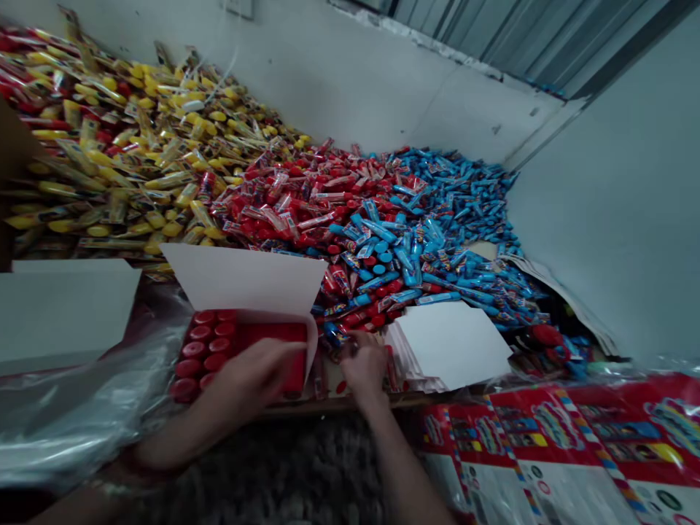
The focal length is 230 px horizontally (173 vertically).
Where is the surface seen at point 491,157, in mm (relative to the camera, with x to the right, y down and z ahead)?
(728, -710, 1120)

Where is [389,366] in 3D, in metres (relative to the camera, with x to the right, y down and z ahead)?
(0.079, 0.274, 0.449)

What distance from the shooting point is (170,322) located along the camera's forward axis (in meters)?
0.426

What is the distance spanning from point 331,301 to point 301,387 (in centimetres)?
20.8

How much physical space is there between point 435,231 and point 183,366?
2.204ft

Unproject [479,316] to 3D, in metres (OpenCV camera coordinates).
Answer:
(0.303, 0.167, 0.511)

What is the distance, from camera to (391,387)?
43.6 cm

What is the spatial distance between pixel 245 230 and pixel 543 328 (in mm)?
689

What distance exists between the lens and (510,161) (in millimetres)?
1104

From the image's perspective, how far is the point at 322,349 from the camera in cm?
45.9

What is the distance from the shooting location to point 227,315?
0.383 m

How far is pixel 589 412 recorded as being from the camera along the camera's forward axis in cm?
21.5

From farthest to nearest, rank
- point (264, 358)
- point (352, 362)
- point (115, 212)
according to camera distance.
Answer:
point (115, 212) → point (352, 362) → point (264, 358)

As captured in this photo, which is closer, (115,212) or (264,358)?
(264,358)

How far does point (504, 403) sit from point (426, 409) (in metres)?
0.186

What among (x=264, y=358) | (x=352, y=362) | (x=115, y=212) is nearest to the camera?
(x=264, y=358)

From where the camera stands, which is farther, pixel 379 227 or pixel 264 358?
pixel 379 227

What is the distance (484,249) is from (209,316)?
101.2 centimetres

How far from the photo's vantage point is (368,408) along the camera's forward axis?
0.309m

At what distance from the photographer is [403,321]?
0.467m

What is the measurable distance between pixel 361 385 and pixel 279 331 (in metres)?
0.194

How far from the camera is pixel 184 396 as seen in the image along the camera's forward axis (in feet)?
0.982
